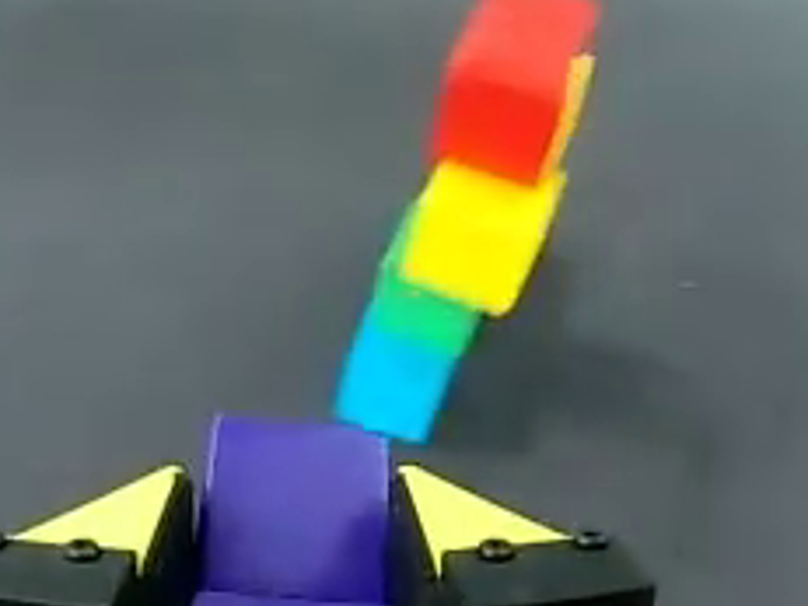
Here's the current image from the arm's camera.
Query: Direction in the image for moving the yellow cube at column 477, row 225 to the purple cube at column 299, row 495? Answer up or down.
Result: down
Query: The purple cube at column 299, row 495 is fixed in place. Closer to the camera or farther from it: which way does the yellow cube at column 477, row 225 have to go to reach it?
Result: closer
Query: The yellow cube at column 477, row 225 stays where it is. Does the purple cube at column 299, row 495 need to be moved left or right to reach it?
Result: right
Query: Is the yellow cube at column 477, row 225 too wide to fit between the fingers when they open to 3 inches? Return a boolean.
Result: False
